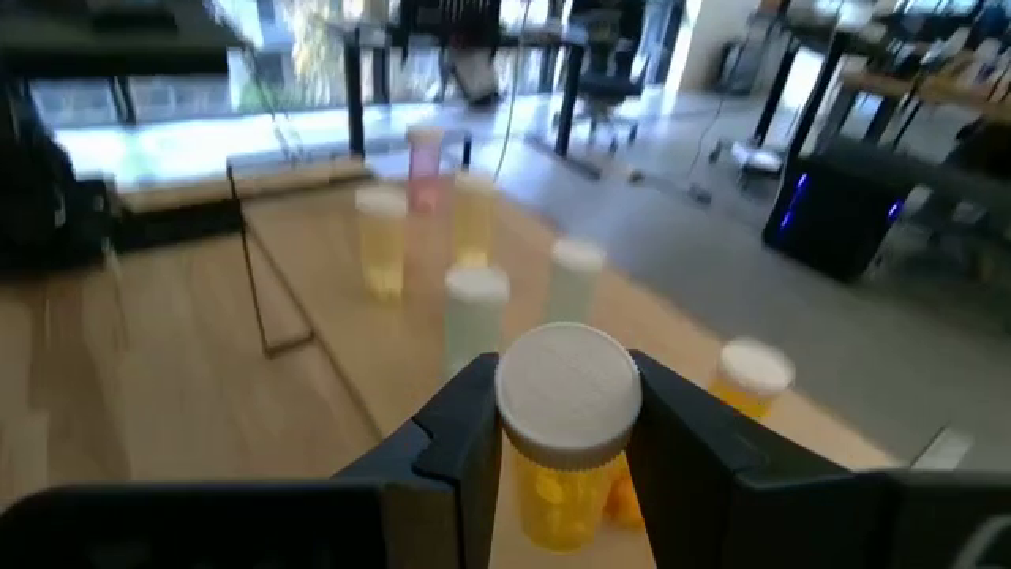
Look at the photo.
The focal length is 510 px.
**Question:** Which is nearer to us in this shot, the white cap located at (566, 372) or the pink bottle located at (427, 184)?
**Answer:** the white cap

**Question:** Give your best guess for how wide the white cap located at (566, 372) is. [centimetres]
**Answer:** roughly 2.5 centimetres

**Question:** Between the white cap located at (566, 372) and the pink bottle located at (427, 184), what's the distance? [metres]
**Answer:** roughly 0.335 metres

